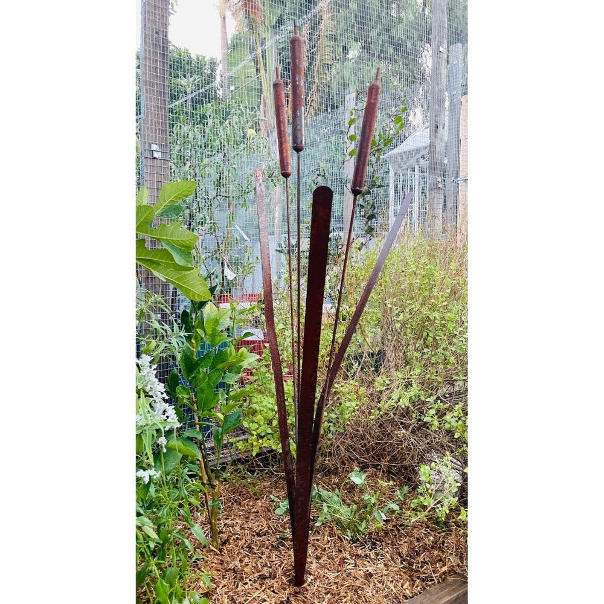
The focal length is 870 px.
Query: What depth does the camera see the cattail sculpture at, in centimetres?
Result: 226cm
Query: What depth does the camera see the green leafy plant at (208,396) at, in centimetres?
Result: 223cm
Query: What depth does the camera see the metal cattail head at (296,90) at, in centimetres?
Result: 235cm
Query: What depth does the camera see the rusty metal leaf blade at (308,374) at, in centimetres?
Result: 231cm
